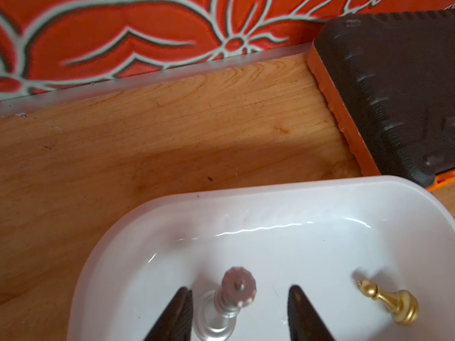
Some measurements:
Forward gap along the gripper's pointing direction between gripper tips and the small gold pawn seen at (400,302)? The small gold pawn seen at (400,302): 5.5 cm.
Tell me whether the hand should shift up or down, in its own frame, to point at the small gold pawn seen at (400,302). It's down in the gripper's frame.
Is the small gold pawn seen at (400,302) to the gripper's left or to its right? Pretty sure it's right.
